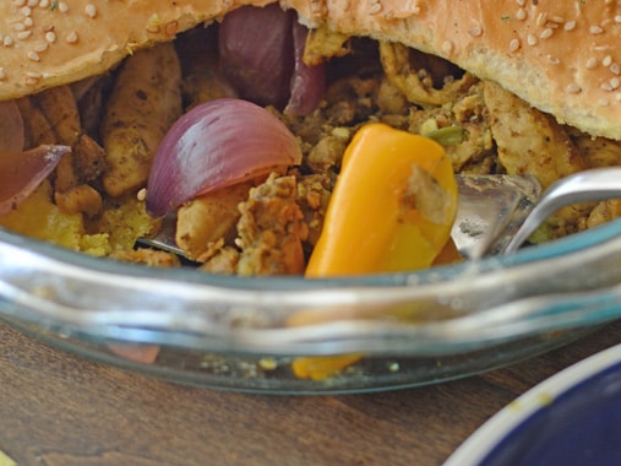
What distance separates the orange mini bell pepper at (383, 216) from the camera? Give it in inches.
The depth is 15.4 in.
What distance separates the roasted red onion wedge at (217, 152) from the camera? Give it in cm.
42.6 cm, roughly.
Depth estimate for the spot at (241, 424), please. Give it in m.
Roughly 0.382 m from the viewpoint.
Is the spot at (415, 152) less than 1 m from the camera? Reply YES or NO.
YES
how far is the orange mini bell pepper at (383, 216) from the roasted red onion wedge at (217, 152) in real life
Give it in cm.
~5.8 cm
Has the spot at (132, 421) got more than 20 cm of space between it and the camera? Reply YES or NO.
YES
